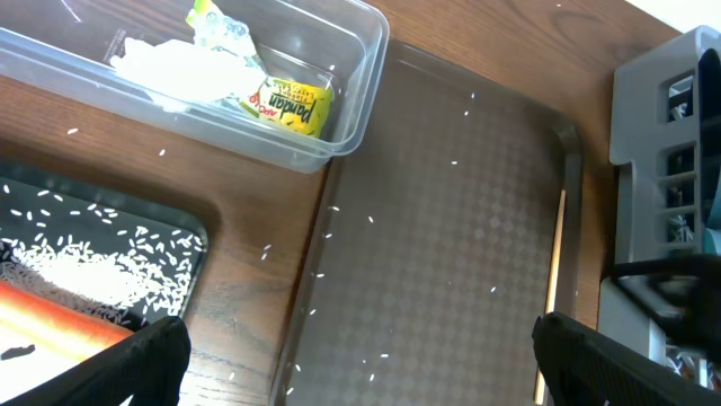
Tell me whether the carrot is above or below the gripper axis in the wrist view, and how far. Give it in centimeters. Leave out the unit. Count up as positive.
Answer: -11.6
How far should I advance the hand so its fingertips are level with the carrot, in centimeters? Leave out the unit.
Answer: 11.2
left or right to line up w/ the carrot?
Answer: left
